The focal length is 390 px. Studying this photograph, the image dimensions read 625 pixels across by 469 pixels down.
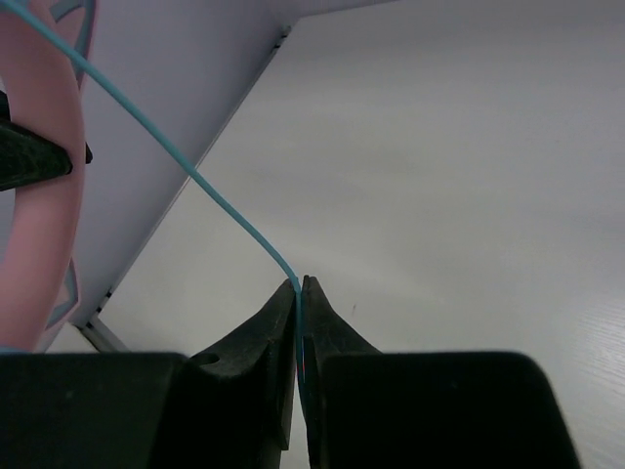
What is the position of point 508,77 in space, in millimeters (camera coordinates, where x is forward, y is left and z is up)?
(448, -227, 187)

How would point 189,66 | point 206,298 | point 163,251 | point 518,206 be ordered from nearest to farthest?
point 518,206, point 206,298, point 163,251, point 189,66

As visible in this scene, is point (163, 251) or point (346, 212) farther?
point (163, 251)

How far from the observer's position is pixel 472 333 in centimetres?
33.1

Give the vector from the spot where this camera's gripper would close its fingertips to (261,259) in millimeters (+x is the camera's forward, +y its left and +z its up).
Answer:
(358, 64, -10)

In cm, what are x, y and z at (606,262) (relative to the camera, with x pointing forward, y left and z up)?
(30.6, -23.4, -2.0)

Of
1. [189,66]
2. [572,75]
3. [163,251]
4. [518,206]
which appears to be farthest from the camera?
[189,66]

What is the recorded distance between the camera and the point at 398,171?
1.518 ft

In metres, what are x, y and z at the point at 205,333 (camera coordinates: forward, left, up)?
(0.493, 0.139, -0.123)

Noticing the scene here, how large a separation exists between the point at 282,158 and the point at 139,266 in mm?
304

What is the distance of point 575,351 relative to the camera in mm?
288

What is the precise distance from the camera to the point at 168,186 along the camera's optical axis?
747 mm

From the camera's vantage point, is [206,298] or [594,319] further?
[206,298]

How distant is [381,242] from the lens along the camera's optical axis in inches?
16.76

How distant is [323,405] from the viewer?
0.102 ft

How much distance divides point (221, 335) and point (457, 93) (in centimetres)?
42.0

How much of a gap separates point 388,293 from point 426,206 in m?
0.105

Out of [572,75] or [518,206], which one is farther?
[572,75]

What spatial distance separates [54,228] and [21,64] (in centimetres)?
7.5

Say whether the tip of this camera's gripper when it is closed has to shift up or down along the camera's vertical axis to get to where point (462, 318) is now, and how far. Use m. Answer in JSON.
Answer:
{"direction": "down", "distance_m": 0.053}

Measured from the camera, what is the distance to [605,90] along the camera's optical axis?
378 mm

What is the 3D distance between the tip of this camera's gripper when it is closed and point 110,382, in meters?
0.118

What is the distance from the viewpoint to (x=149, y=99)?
68.6cm

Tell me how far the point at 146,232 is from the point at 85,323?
19.3 centimetres

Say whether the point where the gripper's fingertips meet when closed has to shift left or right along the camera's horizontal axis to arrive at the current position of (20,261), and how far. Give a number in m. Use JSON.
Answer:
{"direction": "left", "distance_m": 0.138}

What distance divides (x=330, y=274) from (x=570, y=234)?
0.770 ft

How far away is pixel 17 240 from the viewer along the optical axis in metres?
0.188
